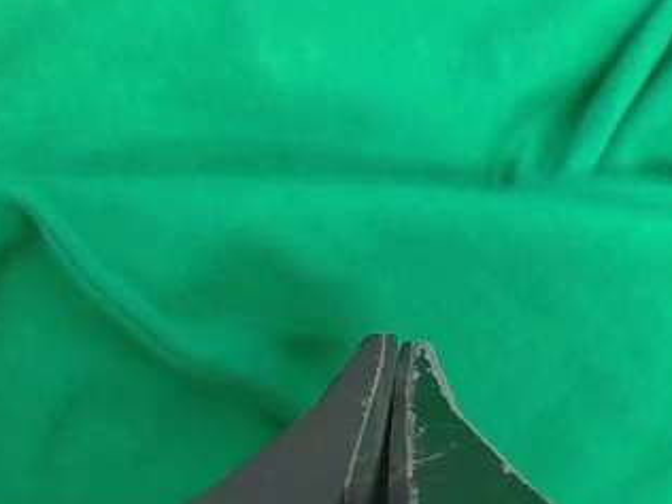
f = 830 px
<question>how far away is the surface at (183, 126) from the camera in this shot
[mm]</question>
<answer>About 176 mm.</answer>
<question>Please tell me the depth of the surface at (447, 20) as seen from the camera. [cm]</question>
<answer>About 18.5 cm.</answer>
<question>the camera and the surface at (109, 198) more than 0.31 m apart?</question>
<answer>No.</answer>
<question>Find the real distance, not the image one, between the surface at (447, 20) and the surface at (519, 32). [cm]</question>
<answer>About 1.7 cm.</answer>
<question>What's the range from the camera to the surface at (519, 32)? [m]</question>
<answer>About 0.184 m.</answer>
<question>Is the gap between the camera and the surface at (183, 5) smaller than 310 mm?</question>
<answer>Yes.</answer>
